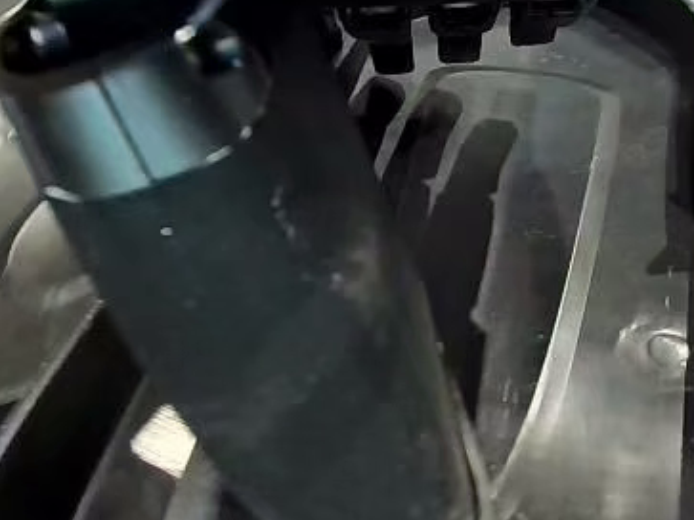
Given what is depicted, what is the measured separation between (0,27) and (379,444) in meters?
0.07

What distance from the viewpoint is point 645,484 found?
0.390 feet

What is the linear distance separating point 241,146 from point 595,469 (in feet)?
0.34

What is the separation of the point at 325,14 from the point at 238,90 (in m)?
0.02

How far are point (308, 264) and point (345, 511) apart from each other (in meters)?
0.05

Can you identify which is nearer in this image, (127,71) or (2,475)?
(127,71)

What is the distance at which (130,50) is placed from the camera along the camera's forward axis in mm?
54

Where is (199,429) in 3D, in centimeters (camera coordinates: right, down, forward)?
(-2.0, 2.3, 8.3)

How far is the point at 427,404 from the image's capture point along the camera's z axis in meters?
0.09

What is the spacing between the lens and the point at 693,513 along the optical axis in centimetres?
11.5

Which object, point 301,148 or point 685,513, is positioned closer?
point 301,148

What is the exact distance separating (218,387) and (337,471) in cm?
2.5

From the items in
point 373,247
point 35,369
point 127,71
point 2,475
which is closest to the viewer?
point 127,71

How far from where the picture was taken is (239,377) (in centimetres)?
7.6

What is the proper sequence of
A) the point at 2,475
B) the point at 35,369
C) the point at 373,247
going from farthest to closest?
the point at 35,369 > the point at 2,475 > the point at 373,247

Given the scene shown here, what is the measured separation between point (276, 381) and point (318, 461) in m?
0.02

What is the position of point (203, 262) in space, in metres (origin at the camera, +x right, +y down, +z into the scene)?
(-0.016, 0.000, 0.066)

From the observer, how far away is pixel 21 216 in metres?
0.20

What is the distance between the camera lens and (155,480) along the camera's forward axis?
11.7cm

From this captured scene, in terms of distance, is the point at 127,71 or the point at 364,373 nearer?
the point at 127,71

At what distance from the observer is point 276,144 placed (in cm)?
6.4

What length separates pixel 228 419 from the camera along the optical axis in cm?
8.1

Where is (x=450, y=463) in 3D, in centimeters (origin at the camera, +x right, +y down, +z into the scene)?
(1.7, 3.3, 9.8)
